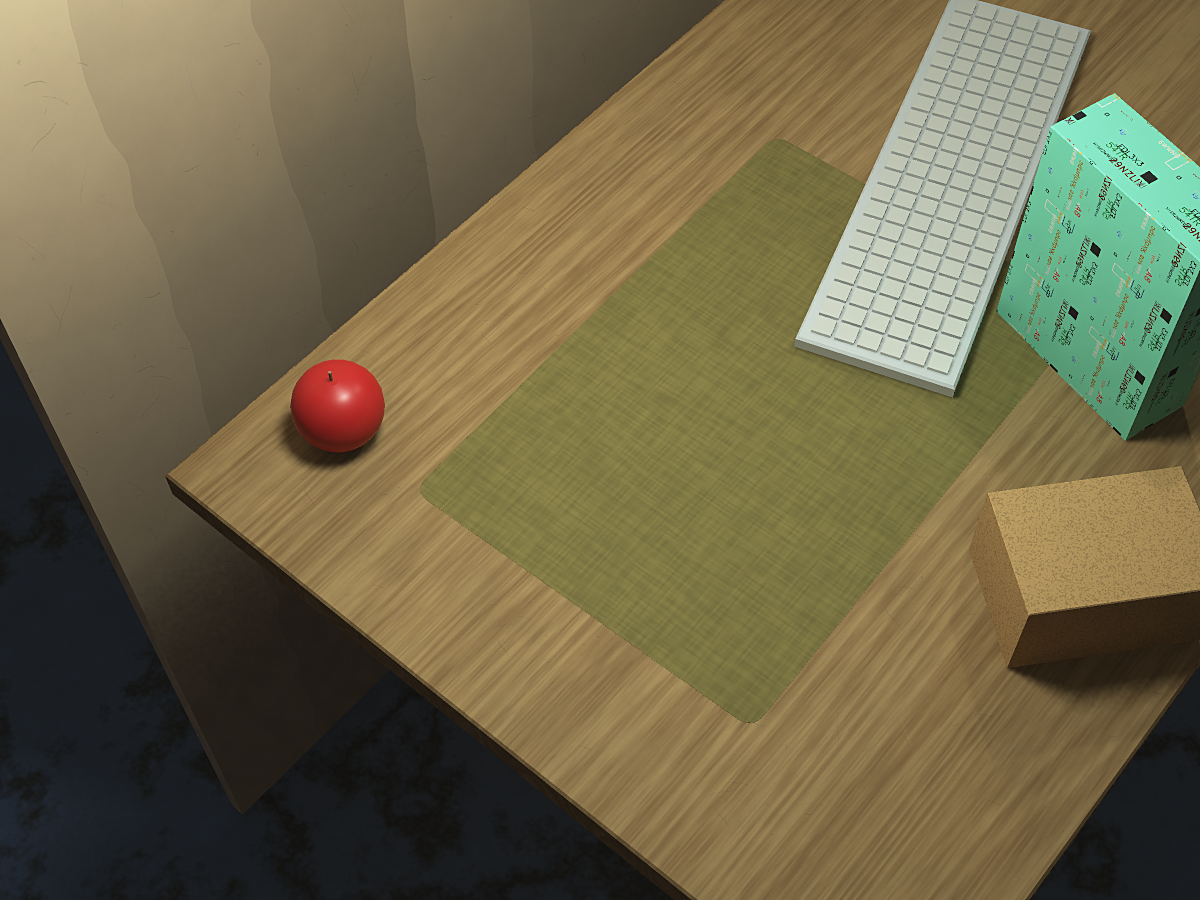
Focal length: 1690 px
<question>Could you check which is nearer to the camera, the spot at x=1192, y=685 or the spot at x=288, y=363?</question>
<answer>The spot at x=288, y=363</answer>
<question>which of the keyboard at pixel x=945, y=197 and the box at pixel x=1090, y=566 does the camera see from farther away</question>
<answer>The keyboard</answer>
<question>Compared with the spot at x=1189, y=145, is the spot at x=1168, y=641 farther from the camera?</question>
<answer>No</answer>
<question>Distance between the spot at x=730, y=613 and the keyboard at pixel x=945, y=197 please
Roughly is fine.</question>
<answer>About 0.4 m</answer>
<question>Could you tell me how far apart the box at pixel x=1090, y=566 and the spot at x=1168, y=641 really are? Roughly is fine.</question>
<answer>About 0.1 m</answer>
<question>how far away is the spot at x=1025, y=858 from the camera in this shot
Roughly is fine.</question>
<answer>About 1.1 m</answer>
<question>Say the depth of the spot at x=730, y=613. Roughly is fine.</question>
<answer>About 1.2 m</answer>
